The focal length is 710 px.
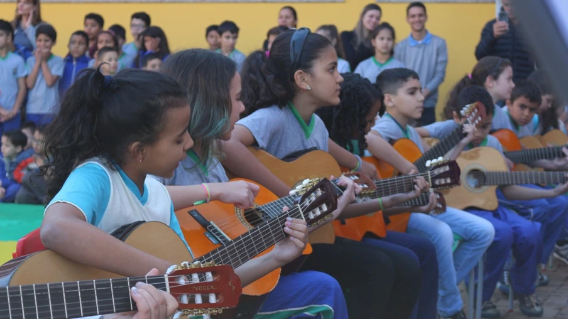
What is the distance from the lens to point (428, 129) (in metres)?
5.53

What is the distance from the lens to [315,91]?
3.76 meters

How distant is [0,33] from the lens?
834 centimetres

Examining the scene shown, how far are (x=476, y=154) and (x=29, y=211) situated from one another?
3.84 meters

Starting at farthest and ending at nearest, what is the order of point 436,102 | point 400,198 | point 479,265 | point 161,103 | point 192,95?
point 436,102 > point 479,265 > point 400,198 > point 192,95 > point 161,103

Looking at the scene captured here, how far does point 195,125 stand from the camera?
9.66 ft

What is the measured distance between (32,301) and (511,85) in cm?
538

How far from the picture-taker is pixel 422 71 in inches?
323

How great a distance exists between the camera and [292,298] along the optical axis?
293 centimetres

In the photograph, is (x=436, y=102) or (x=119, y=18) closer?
(x=436, y=102)

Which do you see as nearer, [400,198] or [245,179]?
[245,179]

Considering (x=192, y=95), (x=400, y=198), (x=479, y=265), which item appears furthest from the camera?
(x=479, y=265)

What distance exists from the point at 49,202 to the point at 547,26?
6.17 feet

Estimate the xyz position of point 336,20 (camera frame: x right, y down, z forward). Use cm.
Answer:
(69, -184, 931)

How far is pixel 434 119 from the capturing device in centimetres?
785

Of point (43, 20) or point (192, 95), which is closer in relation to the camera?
point (192, 95)

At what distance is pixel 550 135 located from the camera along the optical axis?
281 inches

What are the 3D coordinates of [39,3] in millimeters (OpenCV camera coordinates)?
(-3175, -2026, 9148)

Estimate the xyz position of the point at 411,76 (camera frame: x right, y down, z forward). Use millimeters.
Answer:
(908, -594, 5031)

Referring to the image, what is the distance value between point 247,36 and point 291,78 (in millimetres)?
6044

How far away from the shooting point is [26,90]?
8.54m

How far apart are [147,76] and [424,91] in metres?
5.98

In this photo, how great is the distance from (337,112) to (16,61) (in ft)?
18.1
